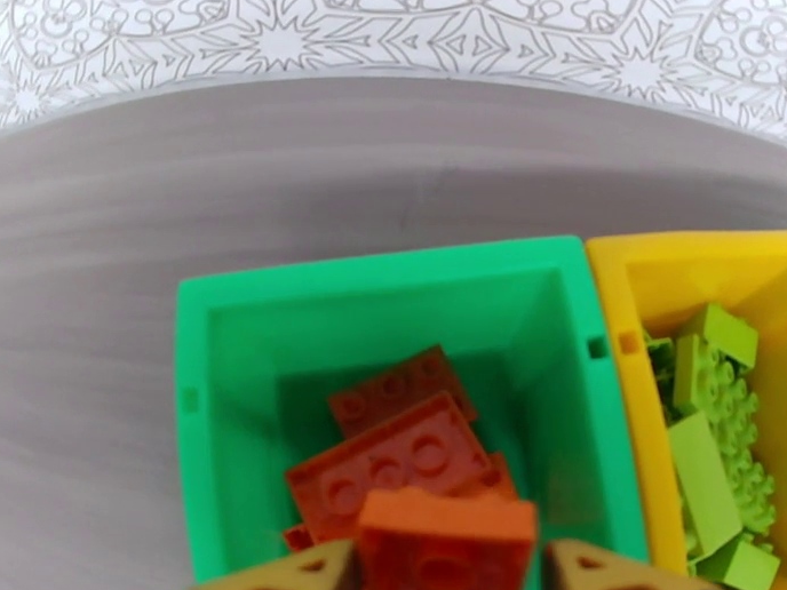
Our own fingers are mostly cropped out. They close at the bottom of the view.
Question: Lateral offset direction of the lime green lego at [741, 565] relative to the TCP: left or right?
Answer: Easy: right.

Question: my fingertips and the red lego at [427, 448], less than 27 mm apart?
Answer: No

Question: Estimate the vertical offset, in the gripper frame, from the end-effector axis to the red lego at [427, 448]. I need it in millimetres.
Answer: The gripper's vertical error to the red lego at [427, 448], expressed in its own frame, is 22 mm down.

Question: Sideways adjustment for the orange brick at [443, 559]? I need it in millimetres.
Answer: Estimate: 2 mm to the left.

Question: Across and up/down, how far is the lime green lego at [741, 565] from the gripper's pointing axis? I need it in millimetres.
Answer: Move 123 mm to the right and 70 mm down.

